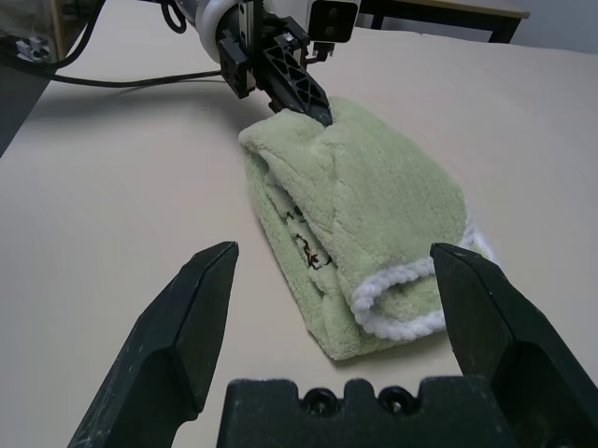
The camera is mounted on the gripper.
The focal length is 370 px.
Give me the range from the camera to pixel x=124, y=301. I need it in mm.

194 millimetres.

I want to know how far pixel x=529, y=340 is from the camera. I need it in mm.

75 millimetres.

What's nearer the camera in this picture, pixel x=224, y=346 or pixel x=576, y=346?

Pixel x=224, y=346.

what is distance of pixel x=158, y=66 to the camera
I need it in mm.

400 millimetres.

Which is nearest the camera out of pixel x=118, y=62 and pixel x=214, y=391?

Pixel x=214, y=391.

